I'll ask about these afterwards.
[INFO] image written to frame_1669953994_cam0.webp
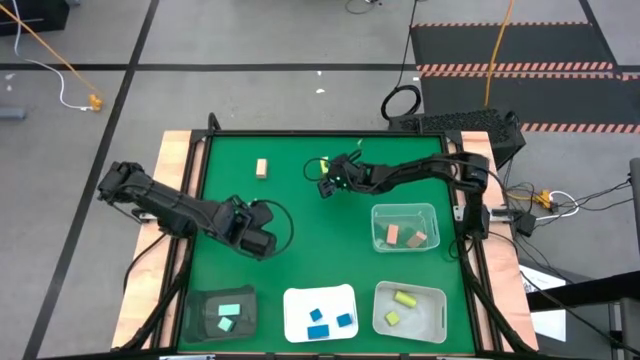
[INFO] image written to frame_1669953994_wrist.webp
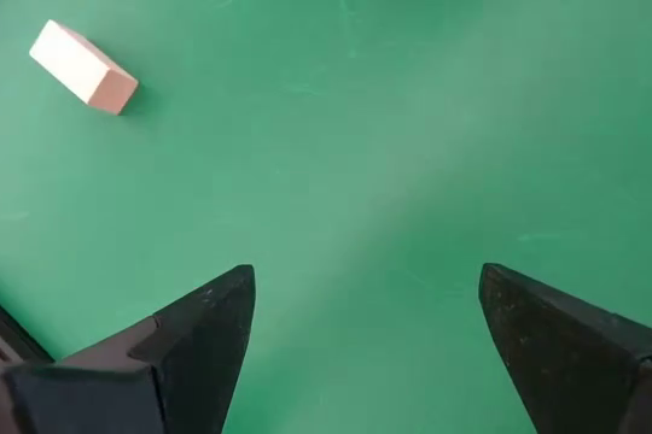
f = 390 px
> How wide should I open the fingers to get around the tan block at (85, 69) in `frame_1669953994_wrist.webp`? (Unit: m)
0.033 meters.
